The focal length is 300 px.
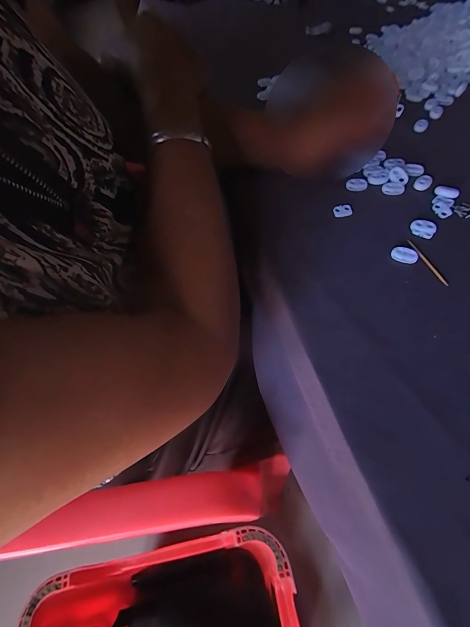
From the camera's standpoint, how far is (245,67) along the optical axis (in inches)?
27.20

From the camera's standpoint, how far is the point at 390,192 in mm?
332

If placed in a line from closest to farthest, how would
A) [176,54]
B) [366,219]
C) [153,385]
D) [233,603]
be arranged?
[153,385]
[366,219]
[233,603]
[176,54]

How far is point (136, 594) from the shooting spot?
1.835 ft

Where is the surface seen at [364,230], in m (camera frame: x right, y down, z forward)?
(0.131, -0.084, 0.304)

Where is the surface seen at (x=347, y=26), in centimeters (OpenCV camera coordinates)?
(21.9, -56.0, 59.0)

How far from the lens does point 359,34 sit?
569mm

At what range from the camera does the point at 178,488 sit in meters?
0.22

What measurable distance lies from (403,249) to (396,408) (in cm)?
14.9

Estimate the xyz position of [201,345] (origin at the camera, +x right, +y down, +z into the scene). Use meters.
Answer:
(-0.021, 0.020, 0.186)

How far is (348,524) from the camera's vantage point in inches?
7.98

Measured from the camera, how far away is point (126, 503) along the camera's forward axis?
21.2 centimetres

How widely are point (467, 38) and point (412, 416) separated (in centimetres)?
61.9

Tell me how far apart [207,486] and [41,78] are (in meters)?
0.27

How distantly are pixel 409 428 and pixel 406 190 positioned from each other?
256 millimetres

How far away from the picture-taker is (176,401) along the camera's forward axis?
0.535 ft

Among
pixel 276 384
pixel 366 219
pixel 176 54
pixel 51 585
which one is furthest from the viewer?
pixel 176 54

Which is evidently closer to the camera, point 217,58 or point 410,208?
point 410,208

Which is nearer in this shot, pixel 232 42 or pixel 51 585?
pixel 51 585

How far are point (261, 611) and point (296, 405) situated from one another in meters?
0.47

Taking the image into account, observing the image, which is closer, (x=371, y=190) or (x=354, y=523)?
(x=354, y=523)

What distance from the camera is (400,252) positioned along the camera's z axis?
280mm

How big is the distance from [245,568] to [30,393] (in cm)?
62.3
